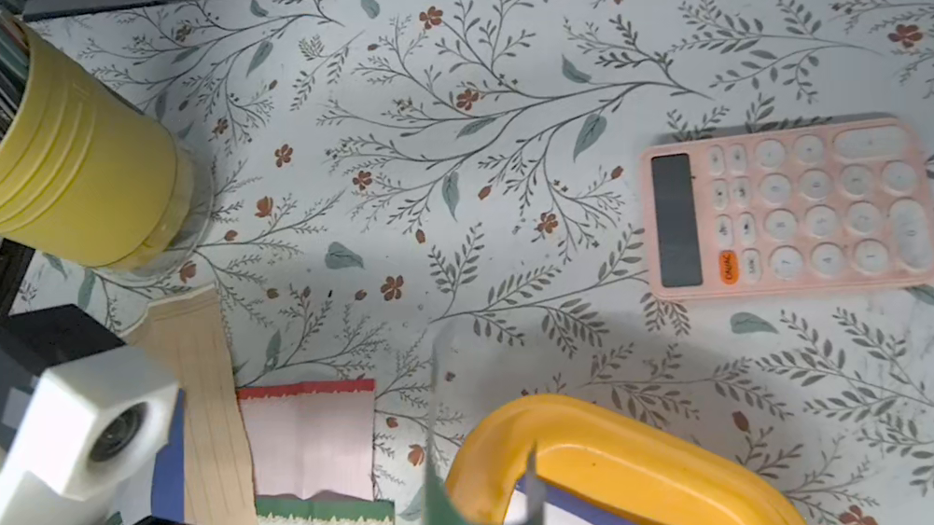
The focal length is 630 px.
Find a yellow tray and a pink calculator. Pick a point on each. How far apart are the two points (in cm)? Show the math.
Yellow tray: at (643, 474), depth ~ 32.3 cm
Pink calculator: at (779, 214), depth ~ 33.4 cm
Gap in the image plane ~ 14.6 cm
Depth gap = 33.4 - 32.3 = 1.1 cm
Distance = sqrt(gap in the image plane**2 + depth gap**2) = sqrt(14.6**2 + 1.1**2) = 14.6 cm
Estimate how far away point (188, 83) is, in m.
0.524
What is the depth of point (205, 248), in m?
0.470
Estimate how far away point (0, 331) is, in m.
0.167
